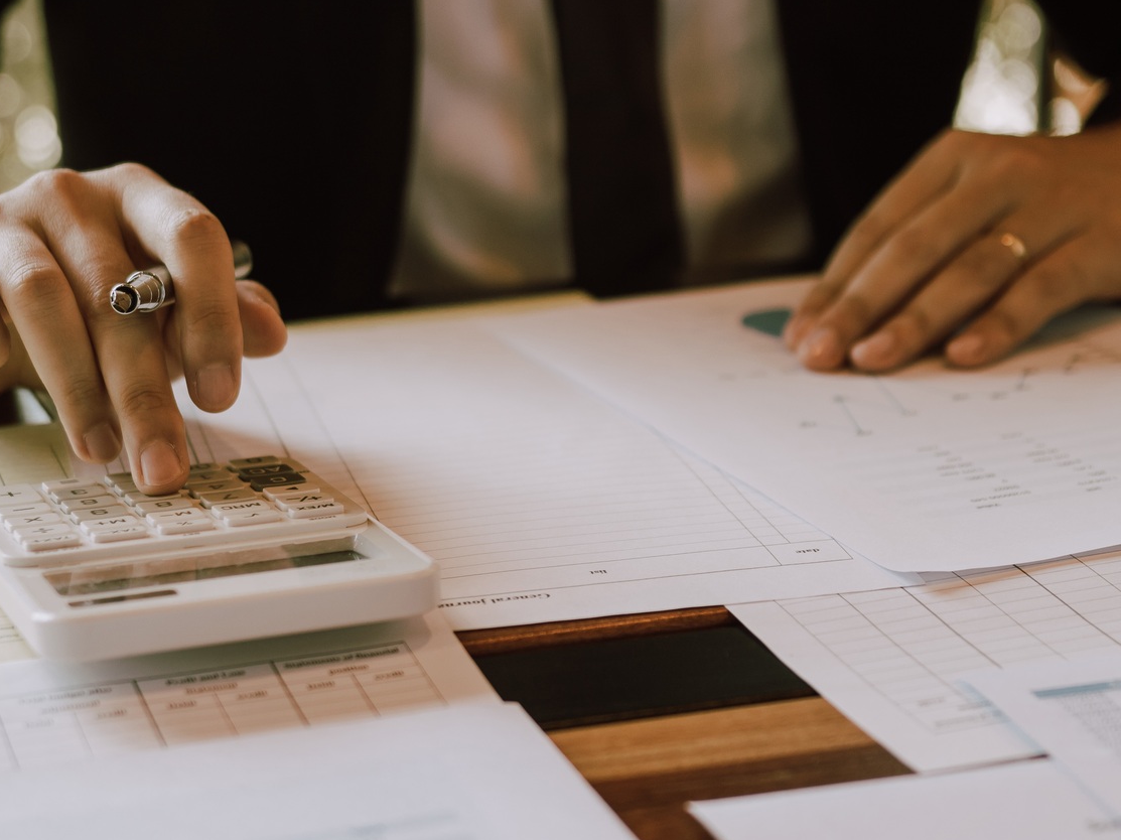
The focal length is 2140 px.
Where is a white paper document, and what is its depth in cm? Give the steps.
Pixel: (517, 478)
Endpoints: (245, 376), (903, 581)
Apparent span = √((903 - 245)² + (581 - 376)²) = 689 px
Real span ≈ 20.9 cm
Distance = focal length × real span / apparent span = 2140 × 20.9 / 689 = 64.9 cm
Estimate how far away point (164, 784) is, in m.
0.474
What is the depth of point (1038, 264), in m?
0.788
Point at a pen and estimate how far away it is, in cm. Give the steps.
Pixel: (164, 289)
Endpoints: (108, 303), (251, 257)
Apparent span = √((251 - 108)² + (303 - 257)²) = 150 px
Real span ≈ 4.3 cm
Distance = focal length × real span / apparent span = 2140 × 4.3 / 150 = 61.3 cm
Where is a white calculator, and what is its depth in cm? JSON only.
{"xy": [186, 561], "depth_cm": 54.2}
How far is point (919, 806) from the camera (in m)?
0.463
